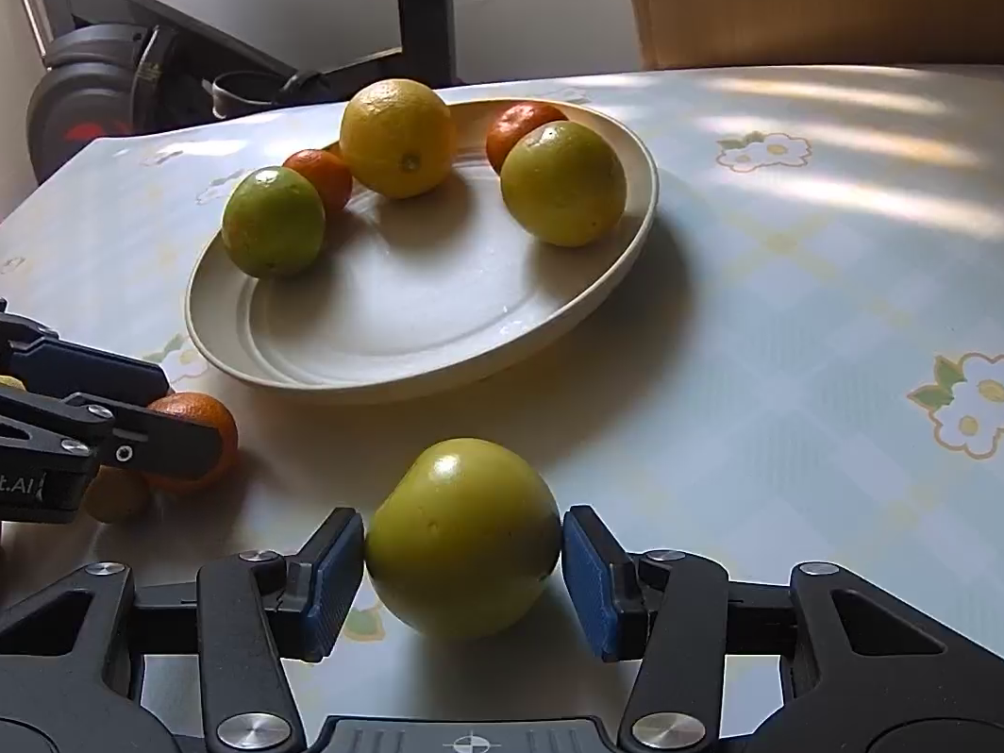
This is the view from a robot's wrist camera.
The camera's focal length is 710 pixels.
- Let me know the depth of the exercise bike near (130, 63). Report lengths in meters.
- 0.870 meters
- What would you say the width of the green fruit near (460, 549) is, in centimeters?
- 3.5 centimeters
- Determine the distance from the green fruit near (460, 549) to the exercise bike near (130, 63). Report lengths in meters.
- 0.997 meters
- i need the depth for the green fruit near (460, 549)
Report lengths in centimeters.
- 12.8 centimeters
